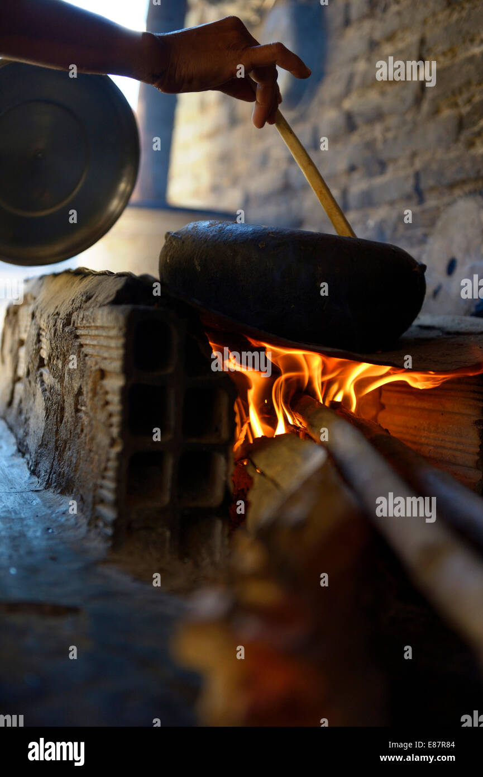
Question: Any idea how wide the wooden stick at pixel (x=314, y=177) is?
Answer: 14 millimetres

